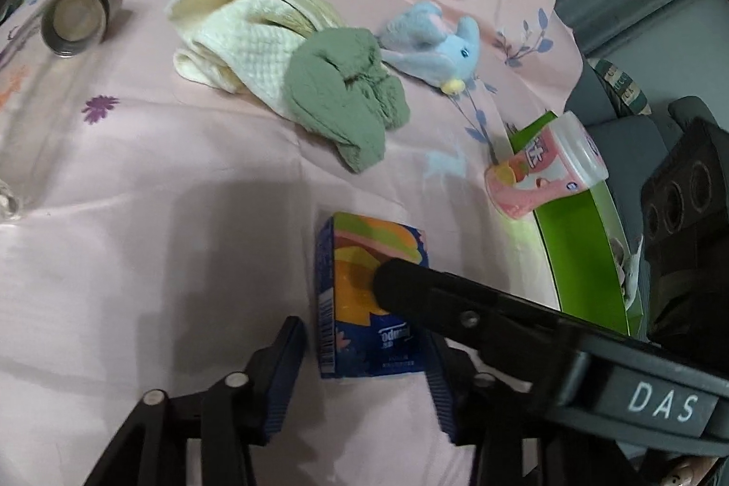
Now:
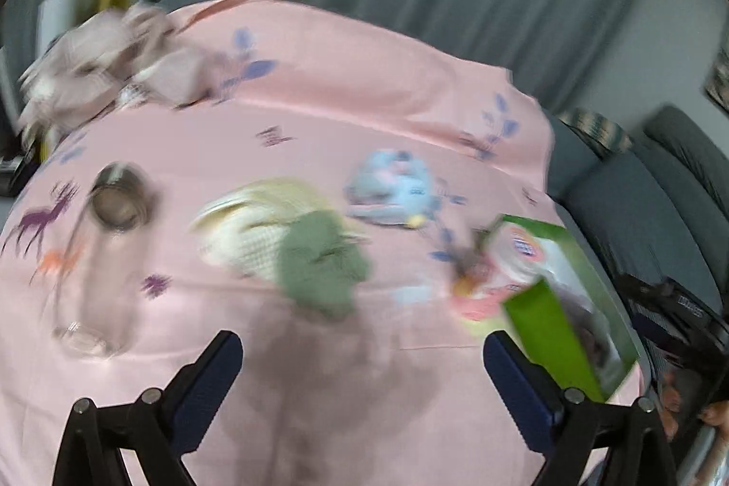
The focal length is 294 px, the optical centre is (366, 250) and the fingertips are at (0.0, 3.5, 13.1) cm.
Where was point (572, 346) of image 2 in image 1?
[609, 273]
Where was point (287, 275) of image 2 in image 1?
[300, 93]
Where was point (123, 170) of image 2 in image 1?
out of view
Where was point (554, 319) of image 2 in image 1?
[590, 242]
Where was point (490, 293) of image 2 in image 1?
[538, 186]
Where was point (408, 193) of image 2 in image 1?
[454, 50]
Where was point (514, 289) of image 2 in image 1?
[569, 187]
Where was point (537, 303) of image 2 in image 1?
[573, 218]
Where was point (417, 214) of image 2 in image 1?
[458, 78]
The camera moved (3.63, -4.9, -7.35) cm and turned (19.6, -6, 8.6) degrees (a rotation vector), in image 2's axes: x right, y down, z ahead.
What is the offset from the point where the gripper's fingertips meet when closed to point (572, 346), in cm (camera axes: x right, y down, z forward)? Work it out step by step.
Match in image 1: (609, 273)
Lens distortion: too large to triangulate
Depth by eye ≈ 24.1 cm
Right of the camera ≈ 21.8 cm
Down from the camera ≈ 10.0 cm
Offset = (right, down, depth) − fingertips = (21.8, 10.0, 24.1) − (0.0, 3.5, 13.1) = (21.8, 6.5, 11.0) cm
Between the fingers? no
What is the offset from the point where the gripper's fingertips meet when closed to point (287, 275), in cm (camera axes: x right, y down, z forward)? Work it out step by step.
Match in image 1: (300, 93)
Lens distortion: too large to triangulate
Depth by eye ≈ 22.7 cm
Right of the camera ≈ -6.3 cm
Down from the camera ≈ 1.9 cm
Offset = (right, down, depth) − fingertips = (-6.3, 1.9, 22.7) − (0.0, 3.5, 13.1) = (-6.3, -1.6, 9.6) cm
Between the fingers? no
